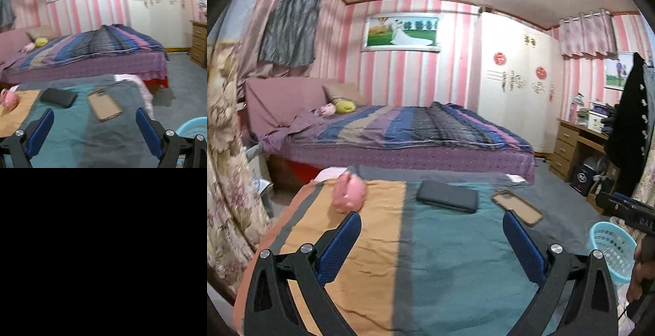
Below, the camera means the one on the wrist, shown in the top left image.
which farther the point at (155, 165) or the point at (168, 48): point at (168, 48)
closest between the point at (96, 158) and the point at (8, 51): point at (96, 158)
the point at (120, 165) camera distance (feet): 0.7
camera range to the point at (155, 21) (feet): 6.4
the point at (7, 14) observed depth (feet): 4.5
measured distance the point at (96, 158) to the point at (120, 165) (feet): 0.2
